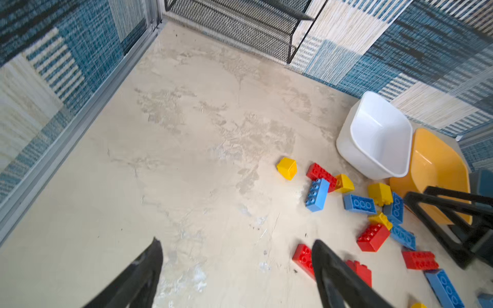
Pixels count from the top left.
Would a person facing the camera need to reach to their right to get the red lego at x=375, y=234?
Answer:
no
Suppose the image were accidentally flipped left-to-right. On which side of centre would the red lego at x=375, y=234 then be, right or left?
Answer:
left
